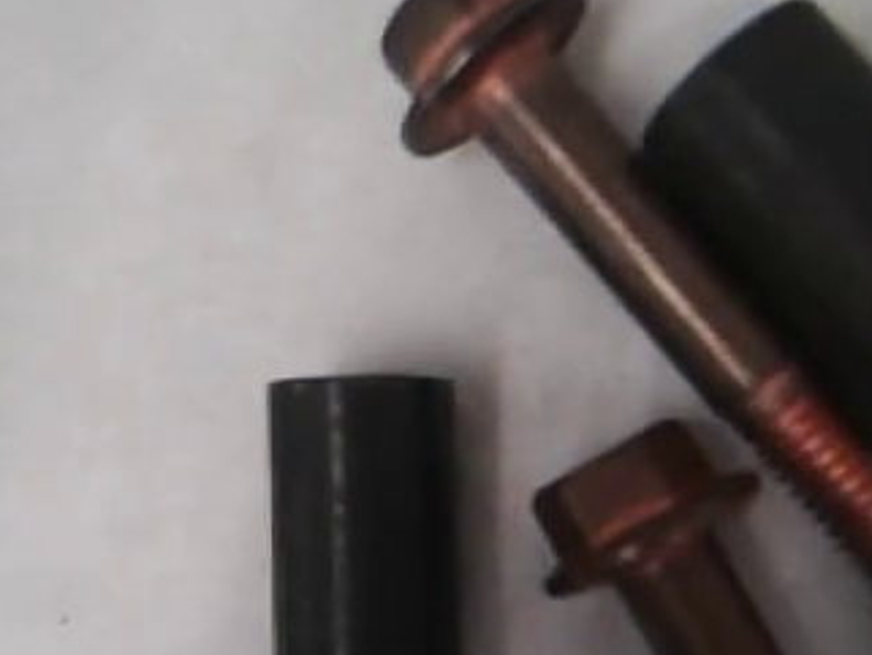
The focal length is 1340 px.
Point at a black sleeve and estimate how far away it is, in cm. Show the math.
Pixel: (368, 563)
Opposite edges: (271, 566), (459, 563)
Apparent size = sqrt((459 - 271)^2 + (566 - 563)^2) = 188 px
True size ≈ 1.7 cm
Depth = focal length * true size / apparent size = 1340 * 1.7 / 188 = 12.1 cm
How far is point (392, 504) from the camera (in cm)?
11.6
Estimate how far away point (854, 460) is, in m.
0.106
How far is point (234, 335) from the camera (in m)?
0.135
